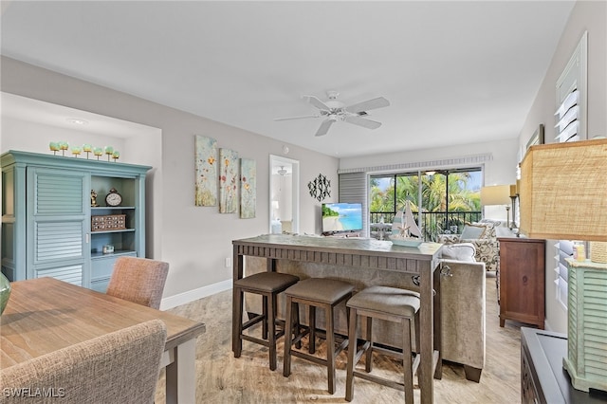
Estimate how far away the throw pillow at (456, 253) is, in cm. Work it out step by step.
Edges: (441, 252), (476, 252)
Real size ~ 27.2 cm
Size in the image = 476 - 441 = 35 px
Focal length ~ 290 px
Depth = focal length * real size / size in the image = 290 * 27.2 / 35 = 225.4 cm
